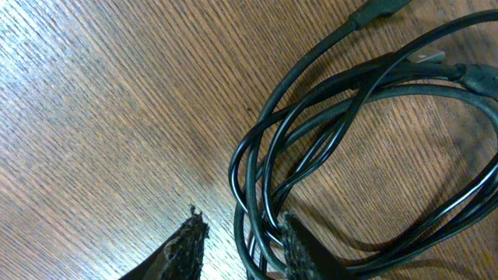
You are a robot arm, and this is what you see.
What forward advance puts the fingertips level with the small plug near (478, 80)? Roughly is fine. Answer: 3 cm more.
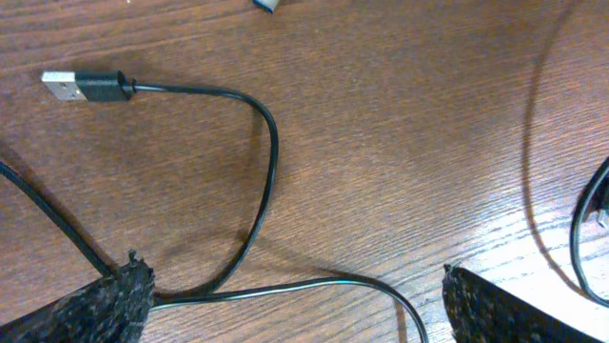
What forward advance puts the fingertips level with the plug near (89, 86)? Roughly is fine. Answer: 6 cm more.
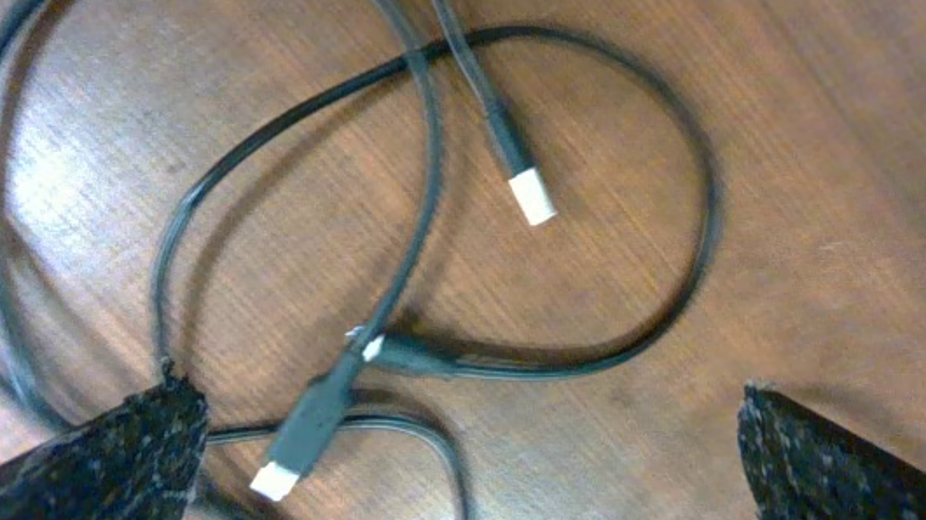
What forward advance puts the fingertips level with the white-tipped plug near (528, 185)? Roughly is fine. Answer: 7 cm more.
